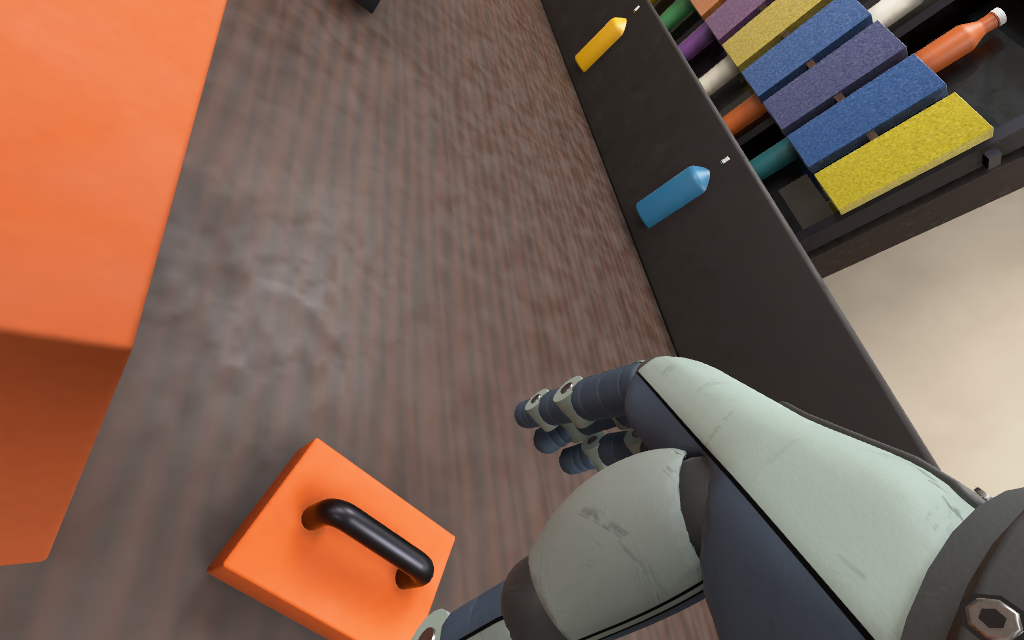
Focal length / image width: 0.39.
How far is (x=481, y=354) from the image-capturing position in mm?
527

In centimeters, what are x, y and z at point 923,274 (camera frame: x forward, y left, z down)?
(202.9, -194.3, -21.5)

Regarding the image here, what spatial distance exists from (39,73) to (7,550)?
0.175 metres

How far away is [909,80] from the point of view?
1.484 meters

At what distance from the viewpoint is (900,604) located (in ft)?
0.145

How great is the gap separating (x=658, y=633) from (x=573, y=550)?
0.587m

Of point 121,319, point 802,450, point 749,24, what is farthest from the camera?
point 749,24

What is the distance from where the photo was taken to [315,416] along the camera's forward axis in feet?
1.150

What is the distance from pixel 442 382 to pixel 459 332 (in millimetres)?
77

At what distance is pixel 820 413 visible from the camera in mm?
780

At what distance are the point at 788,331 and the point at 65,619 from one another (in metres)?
1.004

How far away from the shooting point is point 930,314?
1.979 metres

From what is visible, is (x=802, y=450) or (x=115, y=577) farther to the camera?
(x=115, y=577)

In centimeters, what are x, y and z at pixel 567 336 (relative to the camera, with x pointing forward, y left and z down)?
(69.3, -9.0, 2.7)

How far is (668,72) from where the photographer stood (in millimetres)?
1211

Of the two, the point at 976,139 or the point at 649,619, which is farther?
the point at 976,139

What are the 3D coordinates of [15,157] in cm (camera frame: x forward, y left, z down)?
(11.6, 13.5, -4.4)

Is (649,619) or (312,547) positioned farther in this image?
(312,547)

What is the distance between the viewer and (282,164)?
44.4cm

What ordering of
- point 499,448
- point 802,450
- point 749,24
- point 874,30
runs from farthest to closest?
point 749,24 > point 874,30 > point 499,448 > point 802,450

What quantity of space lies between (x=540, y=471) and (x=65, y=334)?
46.4 centimetres

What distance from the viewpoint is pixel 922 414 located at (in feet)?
6.298

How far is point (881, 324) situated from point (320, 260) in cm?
260.0
